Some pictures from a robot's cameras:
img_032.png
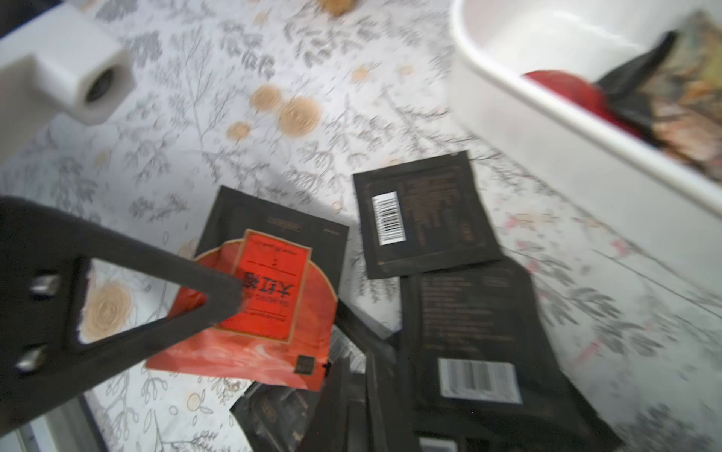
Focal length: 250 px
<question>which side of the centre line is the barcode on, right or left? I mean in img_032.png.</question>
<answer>Right.</answer>
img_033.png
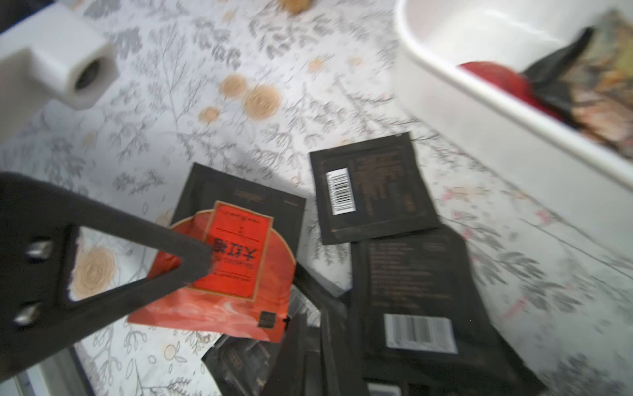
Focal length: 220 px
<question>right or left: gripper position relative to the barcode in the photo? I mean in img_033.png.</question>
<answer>Left.</answer>
